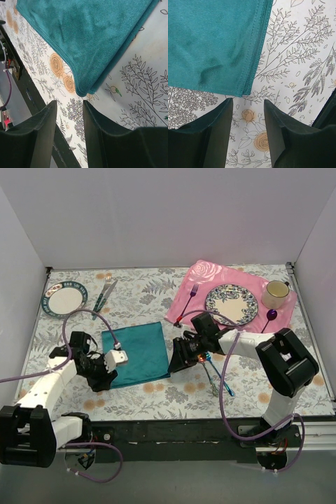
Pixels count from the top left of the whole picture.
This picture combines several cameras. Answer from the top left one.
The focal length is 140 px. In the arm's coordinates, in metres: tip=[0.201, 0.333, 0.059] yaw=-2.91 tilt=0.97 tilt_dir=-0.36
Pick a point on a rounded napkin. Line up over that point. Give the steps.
Rounded napkin: pixel (91, 35)
Going straight down, the gripper lands at: (91, 94)
Gap right in the image ≈ -0.007 m
Gap up in the image ≈ 0.069 m
Image right, in the arm's axes = (cos(yaw), sin(yaw)) = (cos(-2.91), sin(-2.91)) = (-0.973, -0.230)
Image up, in the arm's axes = (-sin(yaw), cos(yaw)) = (0.230, -0.973)
Move = gap right * image right + gap up * image up = -0.007 * (-0.973, -0.230) + 0.069 * (0.230, -0.973) = (0.023, -0.066) m
New position = tip + move = (0.201, 0.333) + (0.023, -0.066) = (0.224, 0.267) m
Length of the move = sqrt(0.023^2 + (-0.066)^2) = 0.070 m
Already lined up (within 0.02 m)? 0.070 >= 0.02, so no
